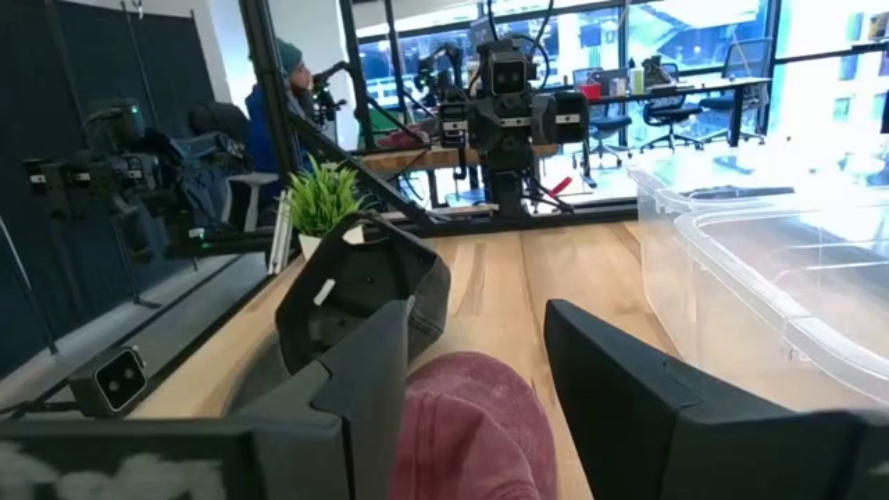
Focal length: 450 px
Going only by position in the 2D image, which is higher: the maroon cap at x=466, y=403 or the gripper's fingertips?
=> the gripper's fingertips
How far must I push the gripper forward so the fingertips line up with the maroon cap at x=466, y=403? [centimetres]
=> 10.5
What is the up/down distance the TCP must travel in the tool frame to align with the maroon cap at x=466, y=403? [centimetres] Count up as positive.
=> -10.9
